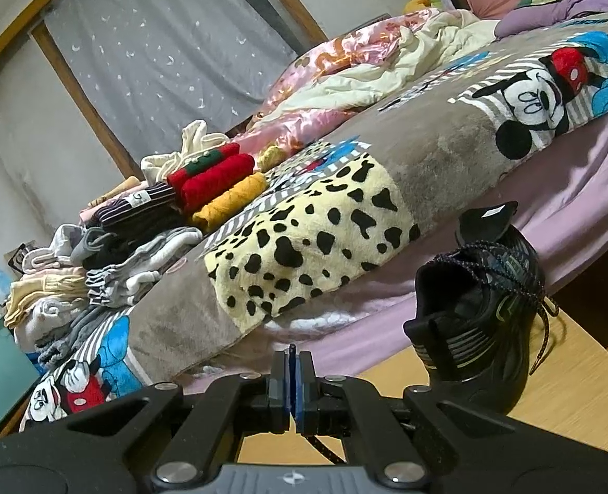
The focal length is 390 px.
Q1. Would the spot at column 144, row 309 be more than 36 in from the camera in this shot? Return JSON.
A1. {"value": false}

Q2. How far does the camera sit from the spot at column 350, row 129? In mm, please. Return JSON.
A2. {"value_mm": 979}

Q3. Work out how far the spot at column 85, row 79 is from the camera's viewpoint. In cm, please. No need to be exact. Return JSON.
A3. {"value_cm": 208}

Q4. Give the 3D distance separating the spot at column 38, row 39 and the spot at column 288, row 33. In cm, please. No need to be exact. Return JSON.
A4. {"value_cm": 177}

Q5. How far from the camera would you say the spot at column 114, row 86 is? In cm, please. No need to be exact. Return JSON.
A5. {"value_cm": 211}

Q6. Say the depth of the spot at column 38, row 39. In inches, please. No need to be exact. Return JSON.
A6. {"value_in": 77}

